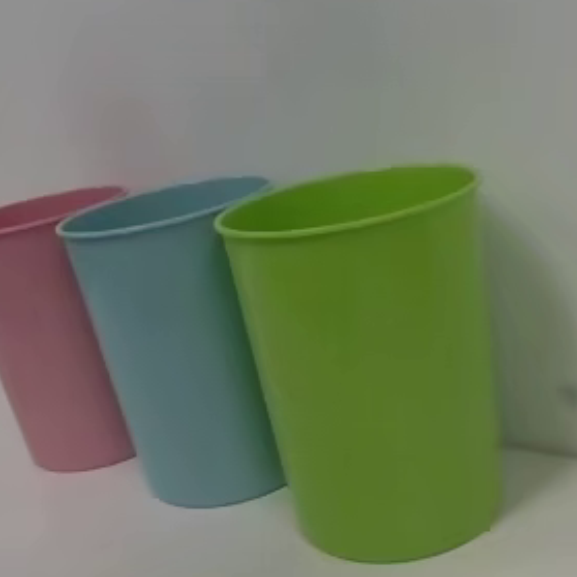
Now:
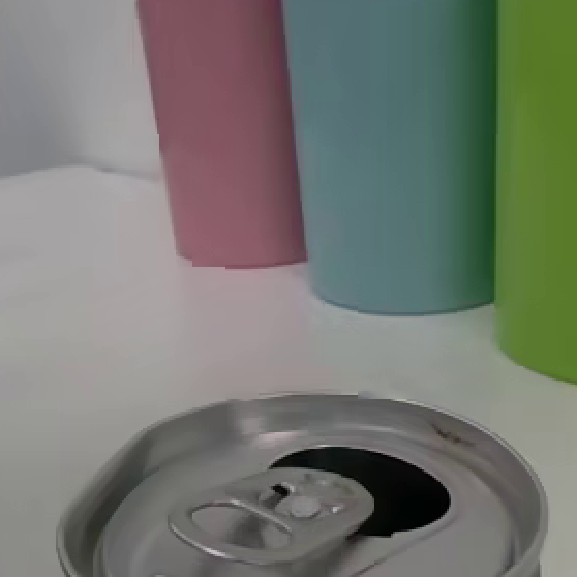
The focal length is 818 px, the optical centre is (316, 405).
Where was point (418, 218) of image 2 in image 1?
[216, 432]
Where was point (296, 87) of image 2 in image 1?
[100, 338]
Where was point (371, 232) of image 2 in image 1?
[181, 447]
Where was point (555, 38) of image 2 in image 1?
[274, 326]
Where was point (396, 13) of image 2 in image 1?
[163, 289]
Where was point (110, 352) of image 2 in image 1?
out of view
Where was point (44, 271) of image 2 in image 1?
out of view
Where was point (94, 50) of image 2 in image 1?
out of view
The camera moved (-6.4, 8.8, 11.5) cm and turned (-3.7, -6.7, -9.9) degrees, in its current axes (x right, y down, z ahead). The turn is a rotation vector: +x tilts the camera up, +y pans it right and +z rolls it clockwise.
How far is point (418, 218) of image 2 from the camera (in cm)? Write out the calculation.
Same point in image 1: (216, 432)
Lens distortion: small
Corrected for the turn = (216, 432) rotated by (3.7, 6.7, 9.9) degrees = (313, 370)
Parallax in y = 370 - 218 = 152 px
Pixels from centre = 370 - 405 = -35 px
Depth = (focal length × move down - pixels from centre × move ahead) / parallax = (818 × 8.8 - (-35) × 11.5) / 152 = (7198.4 - (-402.5)) / 152 = 7600.9 / 152 = 50.0 cm
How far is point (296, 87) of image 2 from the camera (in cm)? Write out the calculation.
Same point in image 1: (100, 338)
Lens distortion: small
Corrected for the turn = (100, 338) rotated by (3.7, 6.7, 9.9) degrees = (217, 259)
Parallax in y = 259 - 87 = 172 px
Pixels from centre = 259 - 405 = -146 px
Depth = (focal length × move down - pixels from centre × move ahead) / parallax = (818 × 8.8 - (-146) × 11.5) / 172 = (7198.4 - (-1679)) / 172 = 8877.4 / 172 = 51.6 cm
